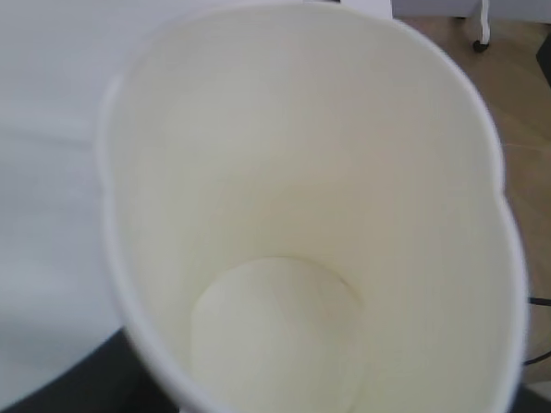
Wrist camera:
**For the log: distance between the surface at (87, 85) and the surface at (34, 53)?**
5.6 centimetres

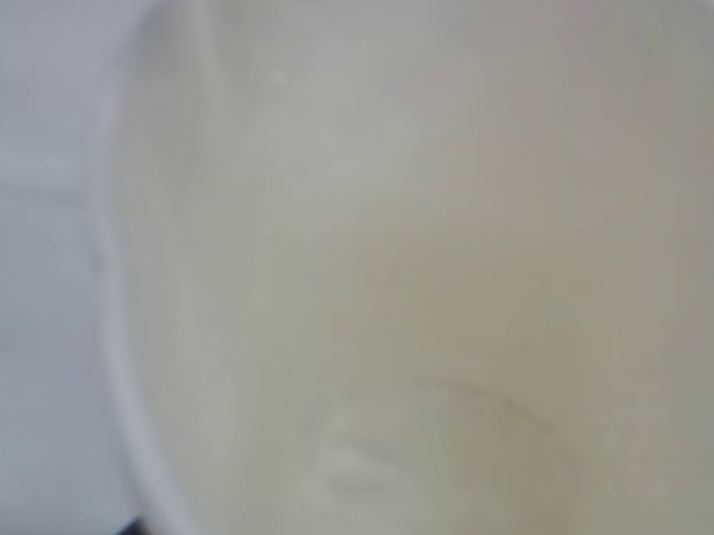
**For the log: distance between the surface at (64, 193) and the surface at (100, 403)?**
8.8 centimetres

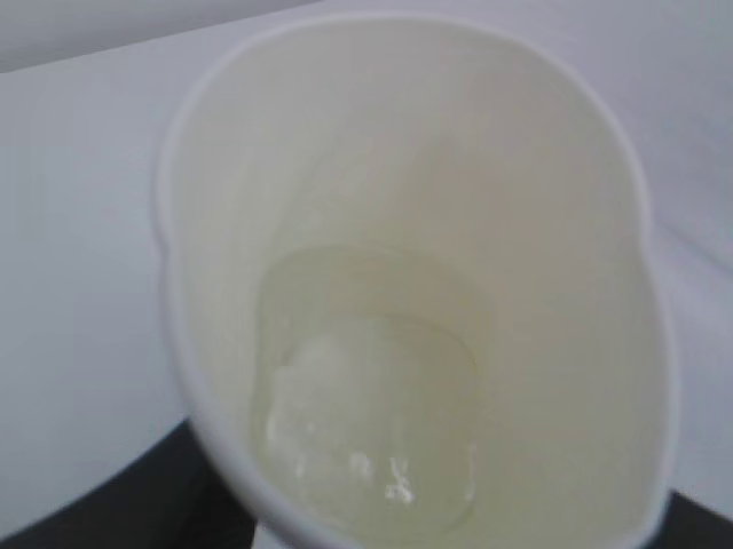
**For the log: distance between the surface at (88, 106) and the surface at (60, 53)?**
7.7 centimetres

